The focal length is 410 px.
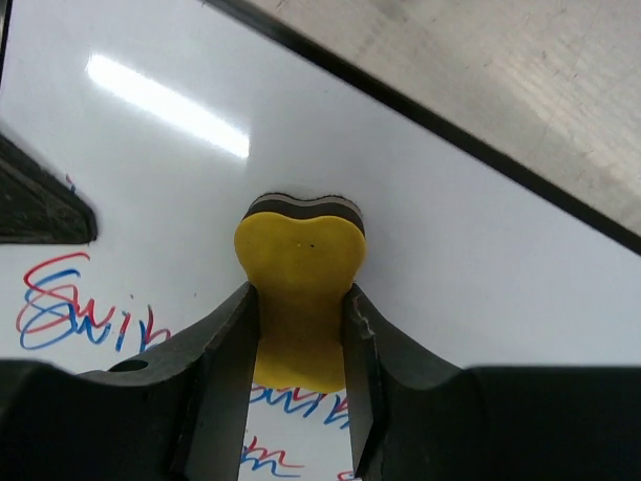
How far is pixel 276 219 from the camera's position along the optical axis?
120 mm

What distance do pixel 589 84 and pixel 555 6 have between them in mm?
32

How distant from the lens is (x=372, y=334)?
0.096 meters

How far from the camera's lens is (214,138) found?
131 millimetres

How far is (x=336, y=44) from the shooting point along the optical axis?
187mm

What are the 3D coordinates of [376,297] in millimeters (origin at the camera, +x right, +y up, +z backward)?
(23, -24, -171)

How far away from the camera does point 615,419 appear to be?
0.102 feet

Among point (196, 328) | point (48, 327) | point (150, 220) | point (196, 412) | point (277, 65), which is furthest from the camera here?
point (48, 327)

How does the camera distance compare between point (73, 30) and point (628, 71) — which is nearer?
point (73, 30)

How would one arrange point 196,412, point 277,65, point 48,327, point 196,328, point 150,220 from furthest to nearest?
1. point 48,327
2. point 150,220
3. point 277,65
4. point 196,328
5. point 196,412

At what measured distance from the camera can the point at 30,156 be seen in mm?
132

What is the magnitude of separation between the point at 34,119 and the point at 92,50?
1.20 inches

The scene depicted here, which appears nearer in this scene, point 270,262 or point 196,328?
point 196,328

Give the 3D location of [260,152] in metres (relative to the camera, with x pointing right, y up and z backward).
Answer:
(-0.019, 0.029, -0.134)

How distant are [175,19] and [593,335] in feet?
0.719

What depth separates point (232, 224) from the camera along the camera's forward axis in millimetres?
146

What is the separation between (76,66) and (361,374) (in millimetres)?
119

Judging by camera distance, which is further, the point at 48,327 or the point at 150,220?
the point at 48,327

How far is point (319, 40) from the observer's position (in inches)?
7.44

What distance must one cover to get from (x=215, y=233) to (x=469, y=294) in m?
0.111

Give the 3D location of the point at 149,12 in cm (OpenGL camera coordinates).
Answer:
(-4.8, 6.4, -11.4)

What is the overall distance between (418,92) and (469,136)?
30mm

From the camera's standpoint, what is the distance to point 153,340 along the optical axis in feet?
0.550
